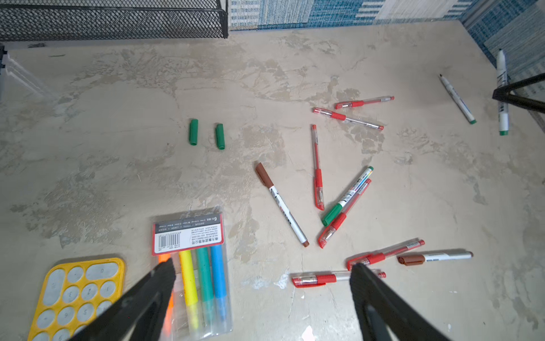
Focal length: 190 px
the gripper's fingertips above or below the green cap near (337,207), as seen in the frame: Below.
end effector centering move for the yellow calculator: Left: 21.7 cm and down: 13.7 cm.
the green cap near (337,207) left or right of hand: Right.
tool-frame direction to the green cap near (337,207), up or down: Down.
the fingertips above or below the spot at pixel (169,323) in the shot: Above.
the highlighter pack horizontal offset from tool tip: Left: 10.0 cm.
